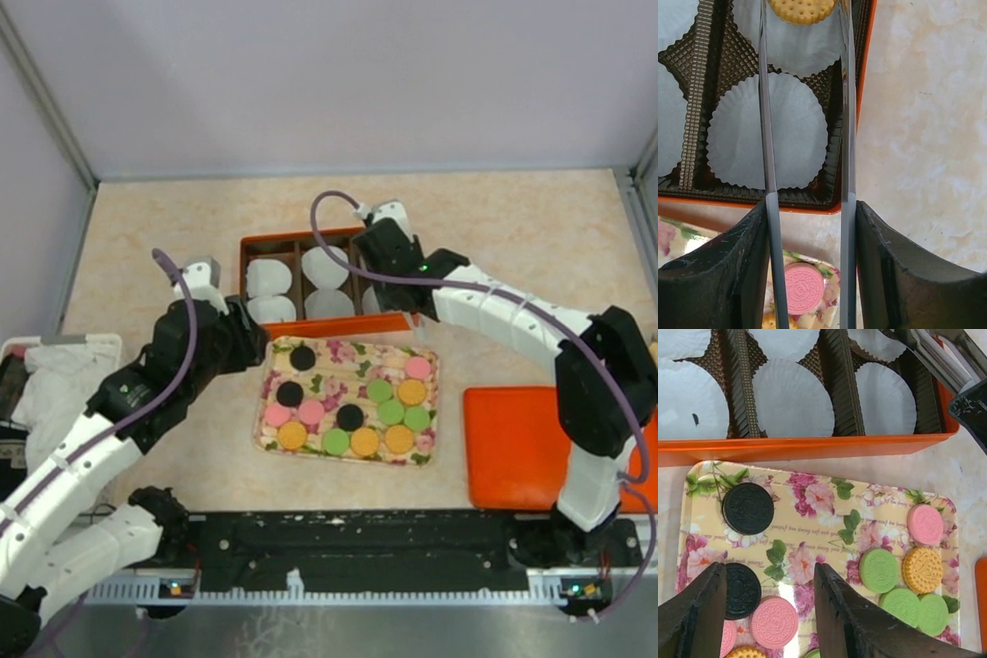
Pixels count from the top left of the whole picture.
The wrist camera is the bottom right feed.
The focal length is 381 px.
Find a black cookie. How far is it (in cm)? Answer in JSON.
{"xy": [744, 589], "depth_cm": 31.7}
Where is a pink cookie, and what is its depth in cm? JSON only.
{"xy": [775, 621], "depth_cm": 33.0}
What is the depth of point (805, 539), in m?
0.358
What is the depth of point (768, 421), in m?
0.356
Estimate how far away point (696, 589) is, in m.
0.112
